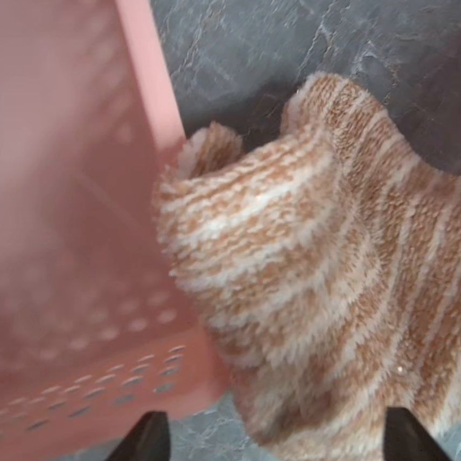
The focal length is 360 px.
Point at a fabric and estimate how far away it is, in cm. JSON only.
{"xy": [361, 267], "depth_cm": 14.2}
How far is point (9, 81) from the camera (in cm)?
19.5
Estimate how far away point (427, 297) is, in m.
0.147
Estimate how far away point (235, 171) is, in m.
0.118
